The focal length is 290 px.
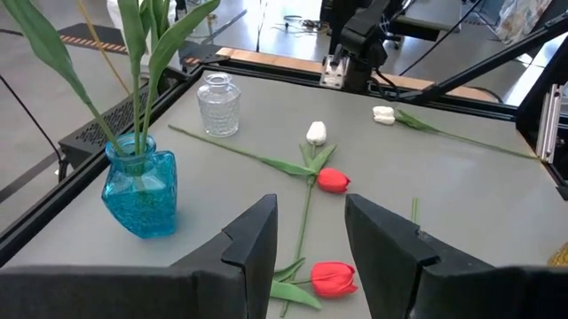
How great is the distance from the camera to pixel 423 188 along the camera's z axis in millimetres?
447

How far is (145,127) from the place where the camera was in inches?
11.13

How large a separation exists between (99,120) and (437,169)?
0.483 metres

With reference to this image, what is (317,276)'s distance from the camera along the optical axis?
30.6 cm

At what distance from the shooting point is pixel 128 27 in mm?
242

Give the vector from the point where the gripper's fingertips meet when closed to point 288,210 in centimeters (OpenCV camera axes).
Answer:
(-0.7, 4.7, 28.7)

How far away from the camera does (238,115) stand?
507 mm

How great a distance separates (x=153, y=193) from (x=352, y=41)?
0.477 m

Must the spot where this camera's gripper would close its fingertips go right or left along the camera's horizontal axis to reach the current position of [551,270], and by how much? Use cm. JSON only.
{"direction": "right", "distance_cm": 2.2}

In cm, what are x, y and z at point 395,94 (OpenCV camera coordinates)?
(24.3, -15.2, 64.1)

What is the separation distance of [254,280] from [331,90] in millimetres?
630

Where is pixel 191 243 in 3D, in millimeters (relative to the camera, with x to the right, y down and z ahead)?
(-116, 98, 348)

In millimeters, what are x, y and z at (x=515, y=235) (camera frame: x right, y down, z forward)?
(315, 101, 392)

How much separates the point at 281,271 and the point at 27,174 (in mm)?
1826

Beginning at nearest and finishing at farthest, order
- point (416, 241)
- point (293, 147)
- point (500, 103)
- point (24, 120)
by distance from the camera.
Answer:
point (416, 241) < point (293, 147) < point (500, 103) < point (24, 120)

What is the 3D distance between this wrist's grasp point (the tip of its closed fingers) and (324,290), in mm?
224

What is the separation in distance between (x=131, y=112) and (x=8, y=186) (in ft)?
3.329

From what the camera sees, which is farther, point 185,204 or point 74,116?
point 74,116

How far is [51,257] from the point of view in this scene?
32.0 centimetres

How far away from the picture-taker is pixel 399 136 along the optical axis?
546mm

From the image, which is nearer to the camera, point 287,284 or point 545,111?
point 287,284

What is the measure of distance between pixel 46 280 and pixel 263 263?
0.048 metres

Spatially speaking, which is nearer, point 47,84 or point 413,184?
point 413,184

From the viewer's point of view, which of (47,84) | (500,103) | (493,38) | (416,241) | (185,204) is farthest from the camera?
(493,38)

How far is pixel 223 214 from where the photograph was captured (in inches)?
15.09

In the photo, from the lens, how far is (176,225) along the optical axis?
1.164ft

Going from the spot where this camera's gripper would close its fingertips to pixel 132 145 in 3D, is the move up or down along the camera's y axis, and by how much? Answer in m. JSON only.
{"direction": "up", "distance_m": 0.036}
